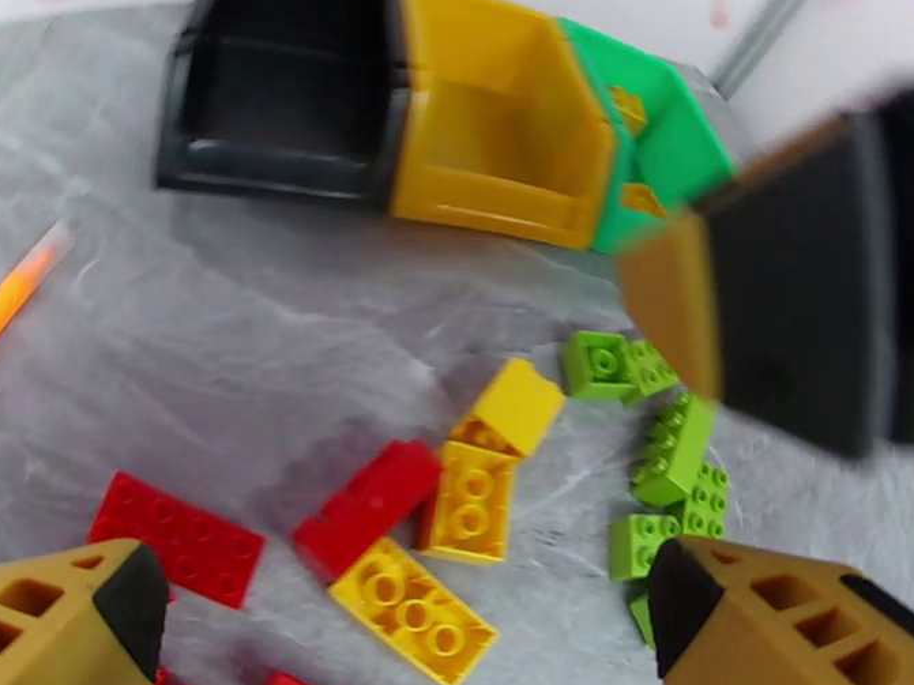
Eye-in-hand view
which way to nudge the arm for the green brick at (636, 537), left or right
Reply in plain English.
With the gripper as reference, the green brick at (636, 537) sits to the right.
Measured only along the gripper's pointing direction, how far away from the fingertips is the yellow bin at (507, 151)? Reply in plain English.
Counting only the direction the gripper points, the yellow bin is ahead of the jaw tips by 33.2 cm.
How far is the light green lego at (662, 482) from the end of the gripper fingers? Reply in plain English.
Straight-line range from the fingertips to the light green lego at (662, 482): 21.3 cm.
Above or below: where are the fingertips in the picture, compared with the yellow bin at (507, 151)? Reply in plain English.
In the picture, the fingertips are below the yellow bin at (507, 151).
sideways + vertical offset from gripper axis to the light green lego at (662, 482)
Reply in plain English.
The alignment correction needed for the light green lego at (662, 482) in the gripper's frame is 12.5 cm right and 11.7 cm down.
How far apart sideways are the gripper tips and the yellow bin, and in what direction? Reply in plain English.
The side-to-side move that centers the gripper on the yellow bin is 6.7 cm right.
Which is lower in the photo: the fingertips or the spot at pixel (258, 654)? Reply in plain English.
The spot at pixel (258, 654) is lower in the photo.
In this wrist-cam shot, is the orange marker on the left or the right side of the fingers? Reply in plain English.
To line up with the orange marker, the gripper must shift left.
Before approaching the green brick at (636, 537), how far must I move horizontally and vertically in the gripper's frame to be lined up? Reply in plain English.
To center the green brick at (636, 537) on the tool axis, the gripper moves 10.8 cm right and 13.1 cm down.
